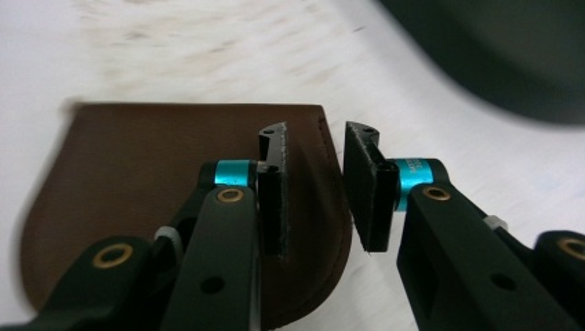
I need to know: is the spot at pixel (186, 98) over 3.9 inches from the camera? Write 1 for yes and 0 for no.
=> 1
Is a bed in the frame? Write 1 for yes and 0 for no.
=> 0
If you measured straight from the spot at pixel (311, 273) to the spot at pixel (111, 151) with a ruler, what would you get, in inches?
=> The 3D distance between the spot at pixel (311, 273) and the spot at pixel (111, 151) comes to 3.7 inches.
